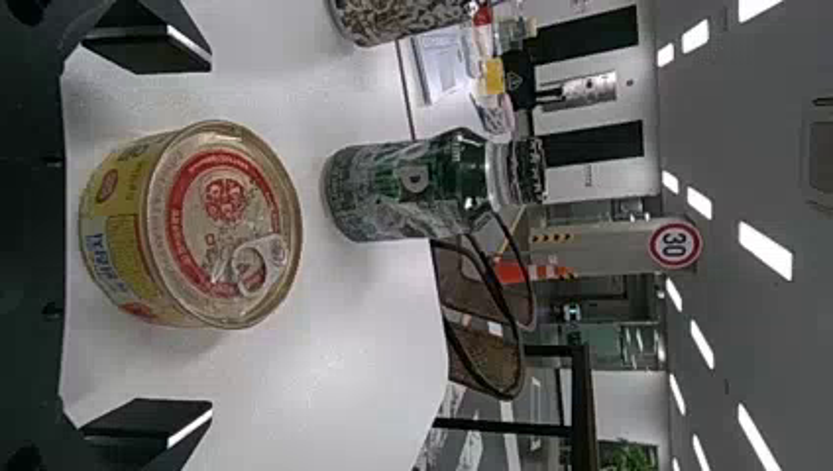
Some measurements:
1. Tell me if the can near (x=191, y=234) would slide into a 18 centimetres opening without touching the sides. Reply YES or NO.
YES
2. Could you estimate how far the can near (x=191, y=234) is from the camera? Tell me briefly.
The estimated depth of the can near (x=191, y=234) from the camera is 14.0 centimetres.
